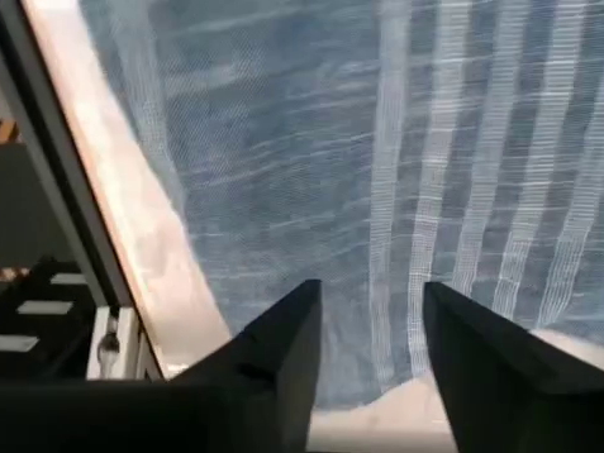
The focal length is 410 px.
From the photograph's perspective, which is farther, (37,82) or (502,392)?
(37,82)

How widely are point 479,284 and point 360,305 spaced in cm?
5.0

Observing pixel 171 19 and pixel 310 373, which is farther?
pixel 171 19

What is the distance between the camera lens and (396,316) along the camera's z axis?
0.574ft

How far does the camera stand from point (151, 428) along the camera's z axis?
0.116 ft

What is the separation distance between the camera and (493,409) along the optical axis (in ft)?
0.22

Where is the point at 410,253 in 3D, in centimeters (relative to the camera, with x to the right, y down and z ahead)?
(4.3, 1.1, 15.9)

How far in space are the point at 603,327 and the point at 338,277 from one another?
0.373 ft

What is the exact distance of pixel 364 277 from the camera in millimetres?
167

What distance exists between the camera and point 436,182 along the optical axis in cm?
14.3

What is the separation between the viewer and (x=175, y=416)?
0.04 metres

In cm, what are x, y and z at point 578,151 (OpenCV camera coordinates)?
(9.2, -2.5, 13.0)

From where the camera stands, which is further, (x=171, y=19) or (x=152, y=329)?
(x=152, y=329)

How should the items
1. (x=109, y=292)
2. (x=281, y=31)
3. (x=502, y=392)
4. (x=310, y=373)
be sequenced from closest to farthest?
(x=502, y=392) → (x=310, y=373) → (x=281, y=31) → (x=109, y=292)

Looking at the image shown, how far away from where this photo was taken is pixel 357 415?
0.690 ft

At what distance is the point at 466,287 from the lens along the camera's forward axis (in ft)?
0.53

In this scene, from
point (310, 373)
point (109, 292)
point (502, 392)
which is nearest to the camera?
point (502, 392)

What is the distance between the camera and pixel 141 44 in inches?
5.34

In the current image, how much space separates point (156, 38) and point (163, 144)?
3.5cm

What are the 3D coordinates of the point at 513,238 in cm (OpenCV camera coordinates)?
(8.0, 0.5, 14.9)

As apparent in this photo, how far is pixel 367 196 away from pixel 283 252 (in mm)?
42

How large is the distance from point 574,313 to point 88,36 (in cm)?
20.7

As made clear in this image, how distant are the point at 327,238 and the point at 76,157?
0.326 feet
